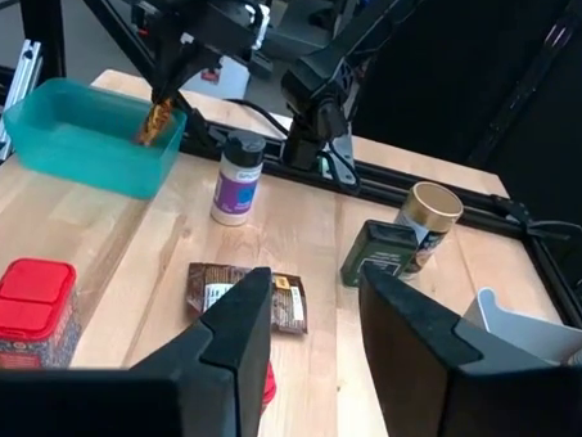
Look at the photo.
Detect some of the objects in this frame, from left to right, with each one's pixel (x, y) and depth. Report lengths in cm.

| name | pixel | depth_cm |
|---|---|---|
| teal plastic container | [67, 129] | 55.8 |
| white bottle purple label | [231, 197] | 48.2 |
| jar with black lid | [242, 160] | 45.0 |
| brown snack packet | [288, 297] | 43.3 |
| gold-lidded jar | [431, 210] | 44.5 |
| spice bottle brown lid | [433, 206] | 46.8 |

